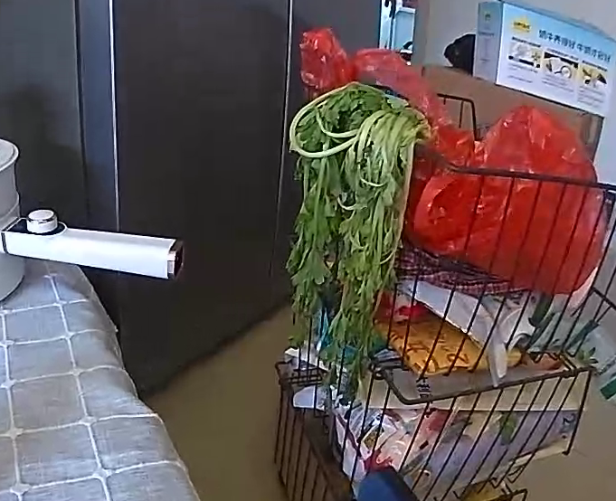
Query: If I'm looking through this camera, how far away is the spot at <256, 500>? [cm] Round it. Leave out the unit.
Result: 80
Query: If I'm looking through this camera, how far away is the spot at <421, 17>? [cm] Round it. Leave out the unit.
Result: 272
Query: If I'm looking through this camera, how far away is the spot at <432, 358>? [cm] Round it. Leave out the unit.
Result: 46
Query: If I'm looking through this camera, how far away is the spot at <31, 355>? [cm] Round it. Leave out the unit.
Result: 54
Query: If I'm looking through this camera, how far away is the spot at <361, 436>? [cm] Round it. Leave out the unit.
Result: 54
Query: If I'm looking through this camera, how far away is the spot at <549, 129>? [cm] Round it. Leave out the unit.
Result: 43
